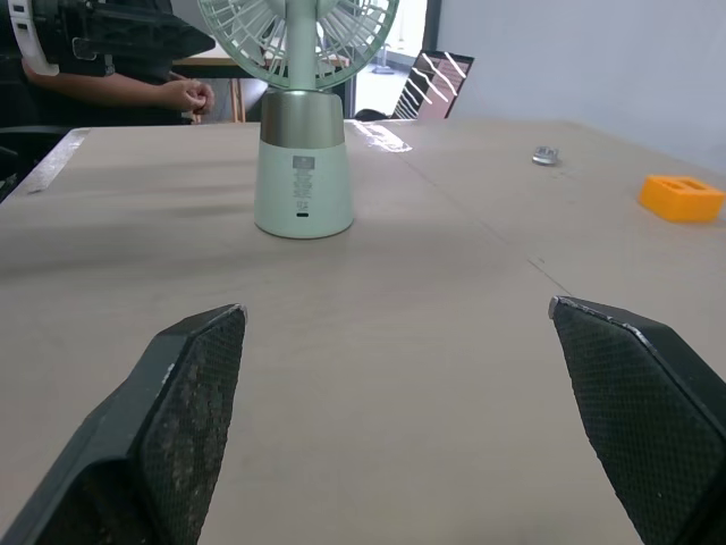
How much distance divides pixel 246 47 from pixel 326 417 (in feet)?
0.814

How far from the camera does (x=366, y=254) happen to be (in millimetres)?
317

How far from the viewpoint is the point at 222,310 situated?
89 millimetres

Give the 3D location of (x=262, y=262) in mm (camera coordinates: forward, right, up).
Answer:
(300, -66, 7)

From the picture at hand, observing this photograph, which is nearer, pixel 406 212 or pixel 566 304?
pixel 566 304

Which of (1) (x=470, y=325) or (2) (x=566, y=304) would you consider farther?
(1) (x=470, y=325)

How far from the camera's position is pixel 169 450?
0.063m

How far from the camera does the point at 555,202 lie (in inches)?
16.81

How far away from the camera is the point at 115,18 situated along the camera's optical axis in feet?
0.871

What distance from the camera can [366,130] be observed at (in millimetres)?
627

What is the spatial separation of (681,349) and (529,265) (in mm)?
259

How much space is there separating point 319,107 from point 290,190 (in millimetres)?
60

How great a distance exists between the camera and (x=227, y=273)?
285 mm

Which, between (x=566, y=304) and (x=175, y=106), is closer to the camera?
(x=566, y=304)

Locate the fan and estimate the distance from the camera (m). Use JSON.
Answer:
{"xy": [298, 125], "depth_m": 0.306}

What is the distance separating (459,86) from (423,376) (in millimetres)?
887

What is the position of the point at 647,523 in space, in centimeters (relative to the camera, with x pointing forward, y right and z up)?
(6.9, 4.5, -3.9)

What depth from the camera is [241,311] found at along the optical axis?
0.097 meters
